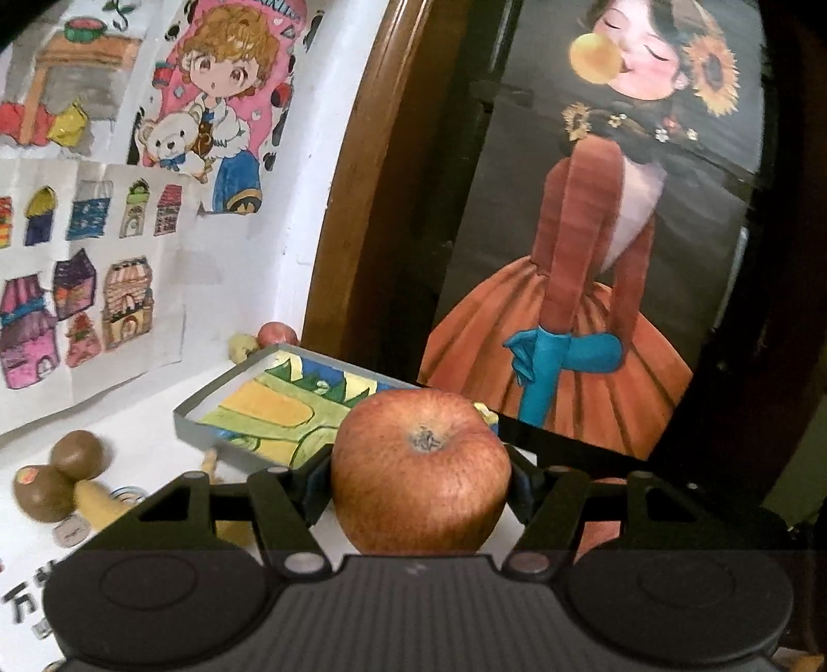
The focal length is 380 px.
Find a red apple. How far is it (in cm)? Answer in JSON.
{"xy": [420, 472], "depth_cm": 10.4}
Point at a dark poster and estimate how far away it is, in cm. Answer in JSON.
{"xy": [601, 237], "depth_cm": 67.2}
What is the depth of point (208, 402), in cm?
42.3
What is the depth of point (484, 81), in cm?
62.9
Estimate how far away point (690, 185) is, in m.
0.582
